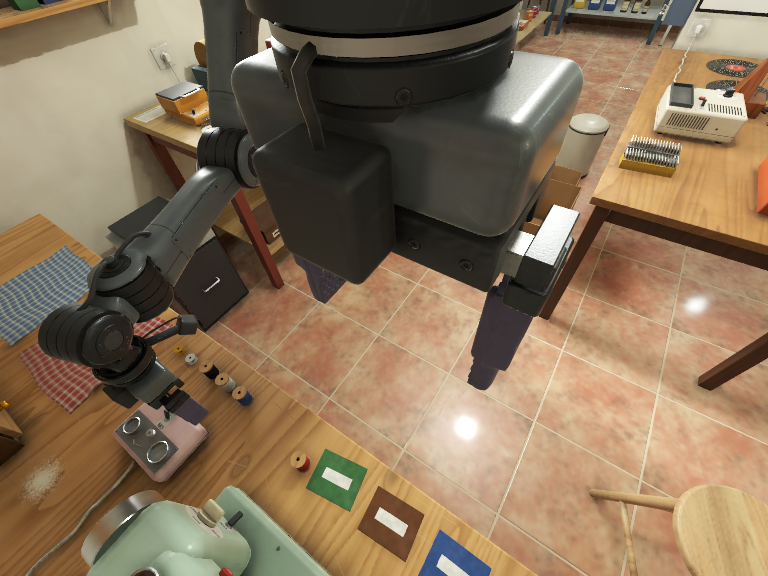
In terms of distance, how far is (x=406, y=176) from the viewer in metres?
0.09

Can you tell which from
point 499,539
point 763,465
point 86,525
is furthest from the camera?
point 763,465

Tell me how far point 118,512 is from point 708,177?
1820mm

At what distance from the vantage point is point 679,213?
1109 mm

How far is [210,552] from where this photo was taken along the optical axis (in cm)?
43.6

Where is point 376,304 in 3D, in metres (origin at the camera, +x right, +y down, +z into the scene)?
(-0.042, 0.092, 1.895)

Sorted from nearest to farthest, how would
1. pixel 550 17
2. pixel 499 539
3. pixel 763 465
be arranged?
1. pixel 499 539
2. pixel 763 465
3. pixel 550 17

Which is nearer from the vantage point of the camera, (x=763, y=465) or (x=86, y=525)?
(x=86, y=525)

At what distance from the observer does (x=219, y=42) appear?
0.53m

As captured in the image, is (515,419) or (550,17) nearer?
(515,419)

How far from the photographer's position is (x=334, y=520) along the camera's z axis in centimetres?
64.3

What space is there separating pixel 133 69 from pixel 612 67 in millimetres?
4425

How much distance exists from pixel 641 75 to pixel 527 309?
4829 millimetres

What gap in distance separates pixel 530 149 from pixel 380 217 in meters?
0.04

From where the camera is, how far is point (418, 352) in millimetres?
1695

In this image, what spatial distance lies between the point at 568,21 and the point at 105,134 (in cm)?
571.3

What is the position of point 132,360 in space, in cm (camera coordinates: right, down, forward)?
(-32.9, 9.5, 44.7)

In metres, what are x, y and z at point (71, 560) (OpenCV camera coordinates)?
(-0.575, 0.502, 0.629)

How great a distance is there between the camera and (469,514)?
4.154ft

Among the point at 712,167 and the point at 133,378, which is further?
the point at 712,167

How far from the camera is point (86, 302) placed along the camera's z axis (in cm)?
40.5

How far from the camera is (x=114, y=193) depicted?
1.64m

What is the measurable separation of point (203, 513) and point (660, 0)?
636.6 cm
